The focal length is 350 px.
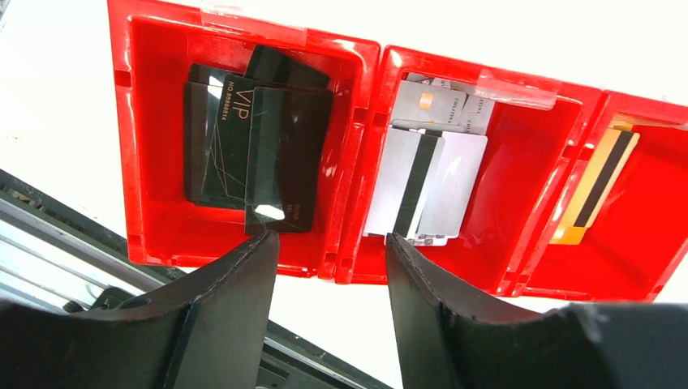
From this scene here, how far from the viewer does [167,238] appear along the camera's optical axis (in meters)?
0.236

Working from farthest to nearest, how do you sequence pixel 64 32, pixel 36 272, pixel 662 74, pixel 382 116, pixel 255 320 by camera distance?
1. pixel 36 272
2. pixel 662 74
3. pixel 64 32
4. pixel 382 116
5. pixel 255 320

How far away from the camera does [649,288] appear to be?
10.02 inches

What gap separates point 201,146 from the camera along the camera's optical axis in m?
0.238

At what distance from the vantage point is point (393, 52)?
6.40 inches

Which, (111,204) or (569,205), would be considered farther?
(569,205)

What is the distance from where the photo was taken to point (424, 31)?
23.6 cm

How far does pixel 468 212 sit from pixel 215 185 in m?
0.195

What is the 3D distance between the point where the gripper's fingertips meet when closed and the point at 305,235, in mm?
128

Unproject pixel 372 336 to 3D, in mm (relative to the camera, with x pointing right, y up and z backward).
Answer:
(32, -143, -362)

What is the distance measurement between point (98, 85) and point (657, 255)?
41.0 cm

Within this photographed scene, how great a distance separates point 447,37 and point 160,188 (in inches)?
8.35

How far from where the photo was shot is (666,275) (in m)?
0.249

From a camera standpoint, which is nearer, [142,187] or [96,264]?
[142,187]

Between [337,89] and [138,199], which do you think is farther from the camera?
[337,89]

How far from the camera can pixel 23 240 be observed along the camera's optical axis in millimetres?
277

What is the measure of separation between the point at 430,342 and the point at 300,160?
0.190 m

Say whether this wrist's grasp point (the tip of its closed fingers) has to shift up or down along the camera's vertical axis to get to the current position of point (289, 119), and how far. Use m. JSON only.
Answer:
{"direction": "up", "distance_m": 0.070}

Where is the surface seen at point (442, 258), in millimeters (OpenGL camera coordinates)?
(84, -50, -292)

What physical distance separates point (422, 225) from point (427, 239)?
1.5 centimetres

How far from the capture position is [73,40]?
22.1cm

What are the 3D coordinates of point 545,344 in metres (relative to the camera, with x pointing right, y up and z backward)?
(0.022, -0.016, -0.037)

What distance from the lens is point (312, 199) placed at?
0.863 ft

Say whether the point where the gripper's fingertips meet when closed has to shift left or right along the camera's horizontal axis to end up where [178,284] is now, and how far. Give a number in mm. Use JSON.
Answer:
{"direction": "left", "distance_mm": 36}

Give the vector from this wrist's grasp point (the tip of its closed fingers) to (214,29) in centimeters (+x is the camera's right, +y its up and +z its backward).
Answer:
(-5.1, 9.1, -0.3)

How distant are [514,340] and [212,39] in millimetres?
237

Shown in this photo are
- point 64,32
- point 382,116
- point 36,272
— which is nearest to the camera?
point 382,116
